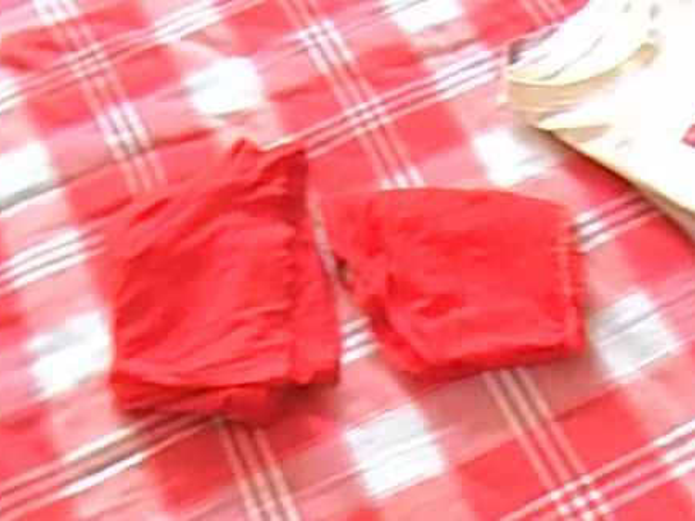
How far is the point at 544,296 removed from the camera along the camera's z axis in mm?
785

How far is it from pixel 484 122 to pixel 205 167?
257 mm

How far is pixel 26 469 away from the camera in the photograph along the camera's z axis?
2.541 feet

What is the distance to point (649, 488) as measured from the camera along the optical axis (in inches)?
28.44

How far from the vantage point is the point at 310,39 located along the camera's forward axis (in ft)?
3.125

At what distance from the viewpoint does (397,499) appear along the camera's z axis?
0.749m

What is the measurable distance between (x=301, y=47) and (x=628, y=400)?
0.453 meters

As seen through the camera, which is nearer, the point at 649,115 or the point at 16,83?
the point at 649,115

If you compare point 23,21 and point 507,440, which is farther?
point 23,21

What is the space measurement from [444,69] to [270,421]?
369 millimetres

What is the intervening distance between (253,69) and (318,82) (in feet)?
0.214

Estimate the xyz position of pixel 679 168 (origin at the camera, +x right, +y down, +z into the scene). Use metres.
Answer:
(0.276, -0.076, 0.808)

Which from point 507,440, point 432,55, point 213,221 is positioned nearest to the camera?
point 507,440

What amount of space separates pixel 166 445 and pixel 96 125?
0.320 m

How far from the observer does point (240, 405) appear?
76.6 centimetres

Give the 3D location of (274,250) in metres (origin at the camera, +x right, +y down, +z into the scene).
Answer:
(-0.062, -0.009, 0.831)

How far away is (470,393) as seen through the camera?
781mm

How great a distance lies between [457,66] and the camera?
91.6 centimetres

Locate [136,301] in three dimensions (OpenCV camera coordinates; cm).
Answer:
(-17.1, 3.3, 80.4)

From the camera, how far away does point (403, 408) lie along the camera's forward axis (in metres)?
0.778

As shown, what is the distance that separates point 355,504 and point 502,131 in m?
0.348

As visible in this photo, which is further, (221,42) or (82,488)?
(221,42)

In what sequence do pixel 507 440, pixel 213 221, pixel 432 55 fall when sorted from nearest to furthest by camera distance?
pixel 507 440
pixel 213 221
pixel 432 55
